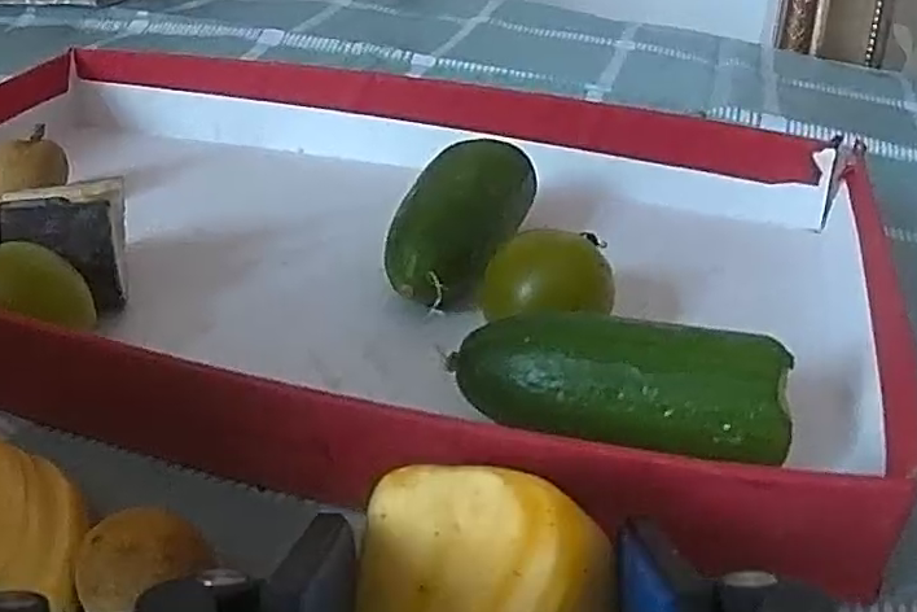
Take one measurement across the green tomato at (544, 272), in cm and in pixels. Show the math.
Actual size ≈ 3.3 cm
Edges: (483, 275), (610, 269)
Size in the image = √((610 - 483)² + (275 - 269)²) = 127 px
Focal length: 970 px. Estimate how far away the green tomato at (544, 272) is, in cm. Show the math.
Depth = focal length · actual size / size in the image = 970 · 3.3 / 127 = 25.2 cm
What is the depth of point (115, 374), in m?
0.20
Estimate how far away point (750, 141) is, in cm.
33.5
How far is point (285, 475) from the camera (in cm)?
20.1
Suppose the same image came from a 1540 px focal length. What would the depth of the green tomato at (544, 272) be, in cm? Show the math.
Depth = focal length · actual size / size in the image = 1540 · 3.3 / 127 = 40.0 cm
